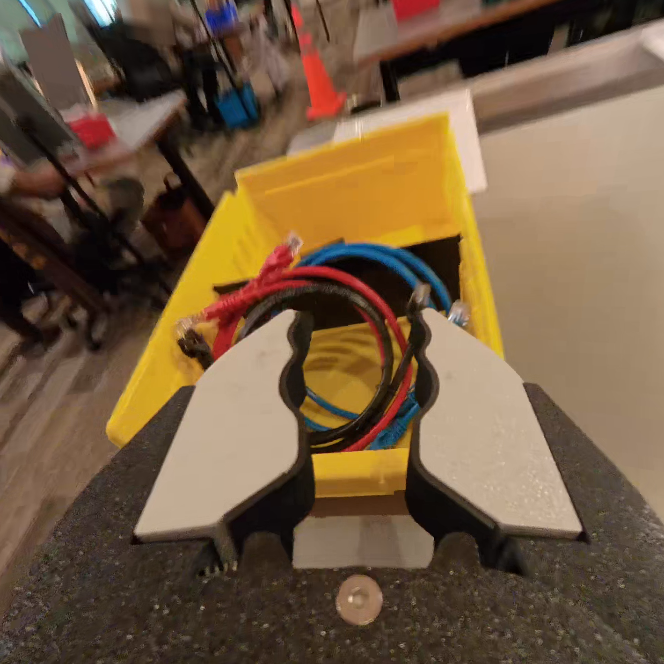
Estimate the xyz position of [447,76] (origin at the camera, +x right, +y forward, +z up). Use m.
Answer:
(0.873, 2.812, 1.907)

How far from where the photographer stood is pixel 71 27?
16.871 feet

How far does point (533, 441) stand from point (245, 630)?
0.197 feet

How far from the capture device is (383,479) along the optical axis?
0.19 m

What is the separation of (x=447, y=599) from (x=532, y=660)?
1.1 cm

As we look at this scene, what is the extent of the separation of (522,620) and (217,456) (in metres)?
0.06

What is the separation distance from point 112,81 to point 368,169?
14.035ft

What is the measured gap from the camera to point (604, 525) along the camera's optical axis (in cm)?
5.8

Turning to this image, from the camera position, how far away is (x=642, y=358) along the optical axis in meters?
0.23

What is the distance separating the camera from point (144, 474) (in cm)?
7.3

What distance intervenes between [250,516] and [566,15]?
1.97m

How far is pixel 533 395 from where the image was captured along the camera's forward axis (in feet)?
0.28

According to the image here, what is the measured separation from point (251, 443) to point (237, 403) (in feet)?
0.04

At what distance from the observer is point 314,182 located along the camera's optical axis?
383 mm

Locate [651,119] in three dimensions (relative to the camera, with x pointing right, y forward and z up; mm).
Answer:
(343, 384, 228)

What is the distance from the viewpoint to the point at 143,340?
200.3 centimetres

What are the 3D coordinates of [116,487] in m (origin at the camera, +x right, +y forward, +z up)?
(-0.038, 0.071, -0.028)

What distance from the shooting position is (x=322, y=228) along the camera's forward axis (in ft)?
1.38
